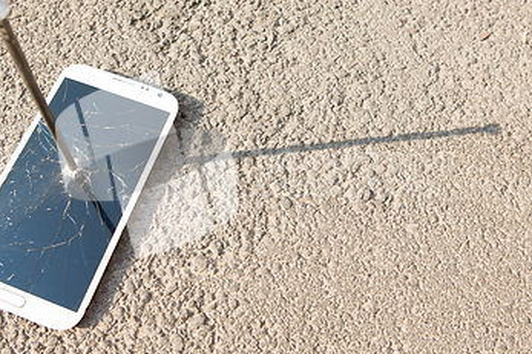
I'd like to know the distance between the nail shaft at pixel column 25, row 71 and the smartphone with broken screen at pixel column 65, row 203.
10.1 cm

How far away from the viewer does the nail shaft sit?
30.6 cm

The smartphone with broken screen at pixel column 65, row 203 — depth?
38.4 cm

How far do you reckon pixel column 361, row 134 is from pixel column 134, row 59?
15.0 cm

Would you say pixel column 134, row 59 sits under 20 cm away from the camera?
No

